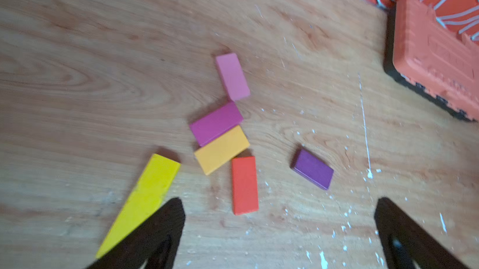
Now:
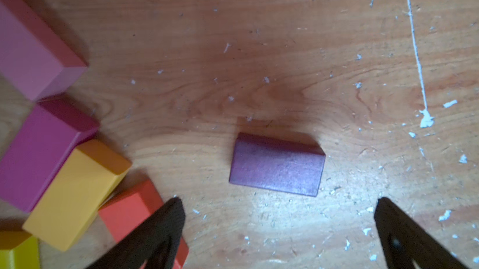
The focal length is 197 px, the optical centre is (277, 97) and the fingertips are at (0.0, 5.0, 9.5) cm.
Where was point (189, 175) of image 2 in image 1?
[270, 162]
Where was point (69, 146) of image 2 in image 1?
[237, 122]
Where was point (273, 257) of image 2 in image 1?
[296, 229]
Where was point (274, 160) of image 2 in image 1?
[314, 165]
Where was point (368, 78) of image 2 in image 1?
[350, 146]
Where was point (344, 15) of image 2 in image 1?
[344, 119]
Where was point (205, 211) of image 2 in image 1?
[271, 185]
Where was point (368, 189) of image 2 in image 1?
[346, 201]
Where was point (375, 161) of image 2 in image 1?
[349, 187]
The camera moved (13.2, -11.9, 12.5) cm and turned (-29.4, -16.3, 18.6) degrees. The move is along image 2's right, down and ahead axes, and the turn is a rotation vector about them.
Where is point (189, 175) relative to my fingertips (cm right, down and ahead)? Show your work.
Match in image 1: (270, 162)
Lens distortion: small
Without the rotation = (270, 162) rotated by (29.4, 16.3, -18.6) degrees = (332, 49)
Parallax in x = 332 - 189 = 143 px
Pixels from centre = 332 - 277 = 55 px
Depth = (focal length * move right - pixels from centre * move ahead) / parallax = (197 * 13.2 - 55 * 12.5) / 143 = (2600.4 - 687.5) / 143 = 1912.9 / 143 = 13.4 cm
Right of the camera: about -6.0 cm
Down from the camera: about 5.1 cm
From the fingertips = (right, down, depth) - fingertips = (-6.0, 5.1, 13.4) - (0.0, 5.0, 9.5) = (-6.0, 0.1, 3.9) cm
Between the fingers? no
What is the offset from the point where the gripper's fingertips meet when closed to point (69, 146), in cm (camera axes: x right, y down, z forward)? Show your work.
Match in image 1: (237, 122)
Lens distortion: small
Without the rotation = (237, 122) rotated by (29.4, 16.3, -18.6) degrees = (286, 21)
Parallax in x = 286 - 69 = 217 px
Pixels from centre = 286 - 277 = 9 px
Depth = (focal length * move right - pixels from centre * move ahead) / parallax = (197 * 13.2 - 9 * 12.5) / 217 = (2600.4 - 112.5) / 217 = 2487.9 / 217 = 11.5 cm
Right of the camera: about -12.2 cm
Down from the camera: about 2.7 cm
From the fingertips = (right, down, depth) - fingertips = (-12.2, 2.7, 11.5) - (0.0, 5.0, 9.5) = (-12.2, -2.3, 2.0) cm
Between the fingers? no
